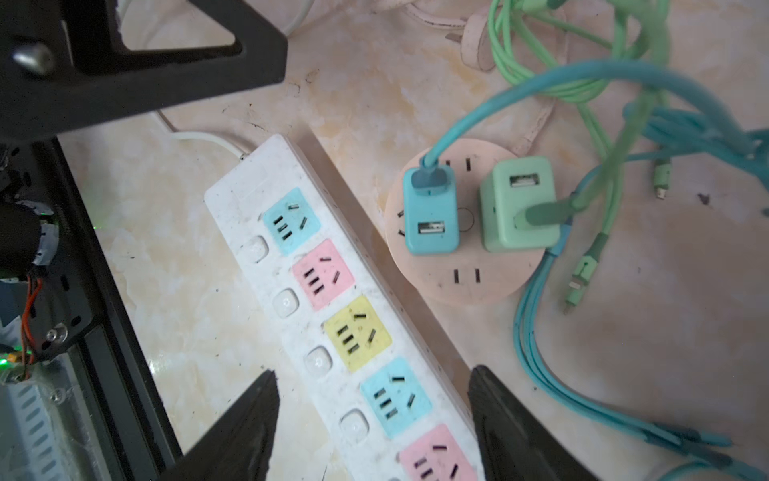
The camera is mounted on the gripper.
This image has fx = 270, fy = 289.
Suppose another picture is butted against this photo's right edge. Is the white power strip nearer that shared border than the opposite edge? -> no
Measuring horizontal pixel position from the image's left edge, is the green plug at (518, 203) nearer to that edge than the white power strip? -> no
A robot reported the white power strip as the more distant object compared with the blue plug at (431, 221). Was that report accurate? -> yes
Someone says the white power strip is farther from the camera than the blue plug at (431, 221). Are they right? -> yes
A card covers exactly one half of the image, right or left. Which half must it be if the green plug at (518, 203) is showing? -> left
